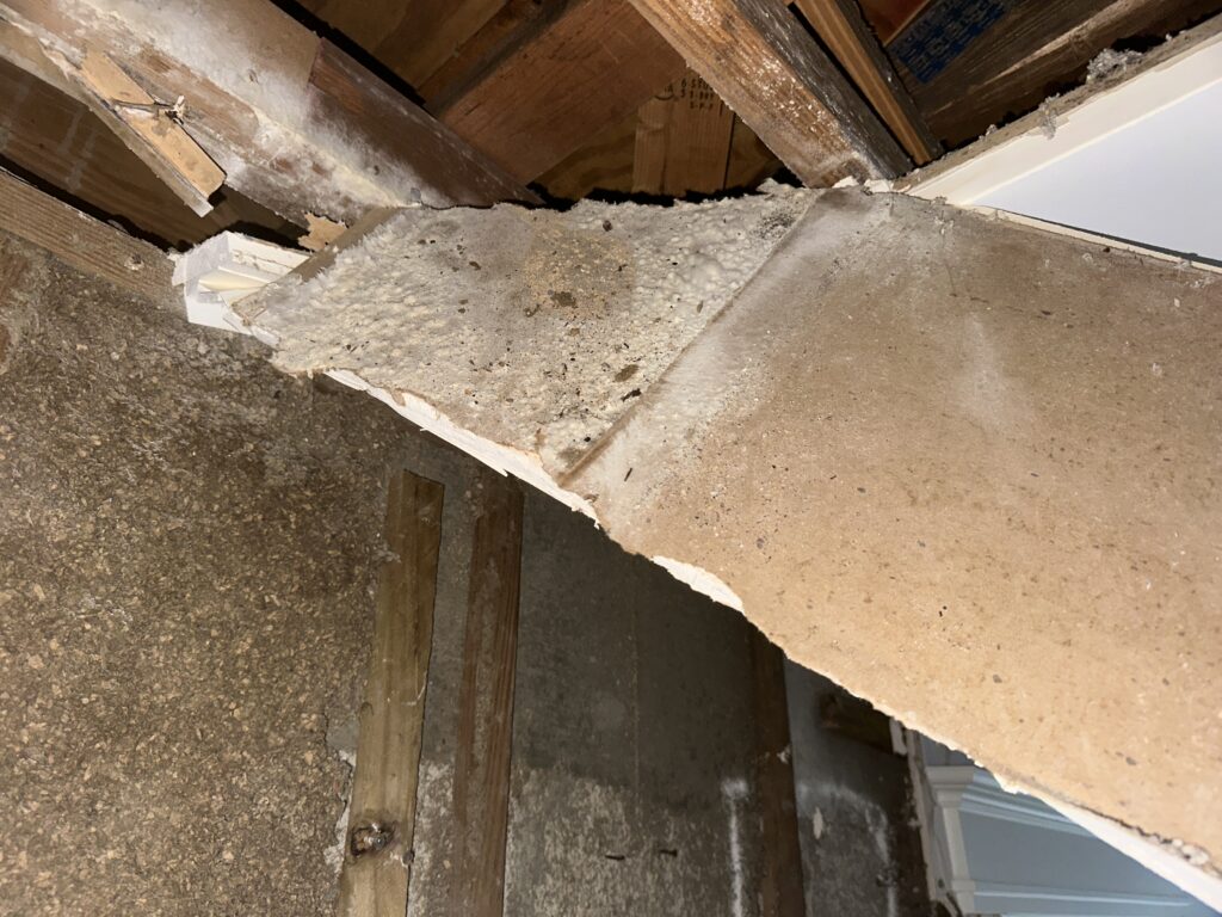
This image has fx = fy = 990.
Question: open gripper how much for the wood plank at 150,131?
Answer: Close to 4.7 centimetres.

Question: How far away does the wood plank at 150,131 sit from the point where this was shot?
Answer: Around 80.3 centimetres.

